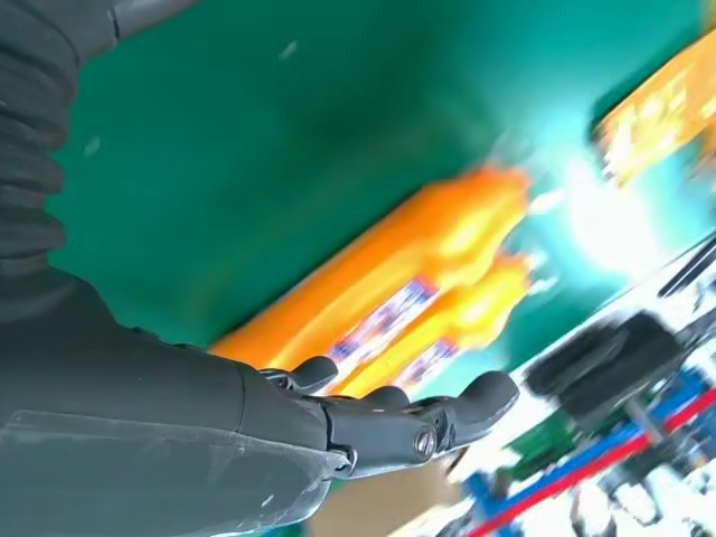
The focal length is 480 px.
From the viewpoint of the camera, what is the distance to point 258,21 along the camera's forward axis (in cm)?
22.9

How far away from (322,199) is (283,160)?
45mm

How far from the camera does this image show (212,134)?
26.2cm

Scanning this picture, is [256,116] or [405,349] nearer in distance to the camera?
[256,116]

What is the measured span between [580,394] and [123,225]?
32.00 inches

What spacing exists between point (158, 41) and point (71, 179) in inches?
3.31

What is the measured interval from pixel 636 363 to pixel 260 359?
2.459ft

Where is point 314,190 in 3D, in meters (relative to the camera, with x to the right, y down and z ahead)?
(-0.027, -0.051, 0.318)

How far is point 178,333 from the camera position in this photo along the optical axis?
1.195ft

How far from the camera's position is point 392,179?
33.9 cm

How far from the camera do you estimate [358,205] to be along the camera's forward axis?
1.129ft

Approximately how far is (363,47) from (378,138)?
0.061 meters

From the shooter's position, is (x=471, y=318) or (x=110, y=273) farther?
(x=471, y=318)

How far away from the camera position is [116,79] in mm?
224

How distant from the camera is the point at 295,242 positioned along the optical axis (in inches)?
13.59

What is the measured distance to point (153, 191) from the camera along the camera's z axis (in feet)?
0.893

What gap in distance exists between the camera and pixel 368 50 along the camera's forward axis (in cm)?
26.1

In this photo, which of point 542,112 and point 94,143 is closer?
point 94,143

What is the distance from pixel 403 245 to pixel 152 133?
16.2 centimetres

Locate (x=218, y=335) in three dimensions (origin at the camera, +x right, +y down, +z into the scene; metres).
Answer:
(-0.108, 0.052, 0.385)

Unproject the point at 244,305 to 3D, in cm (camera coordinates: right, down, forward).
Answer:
(-8.5, 2.9, 37.3)
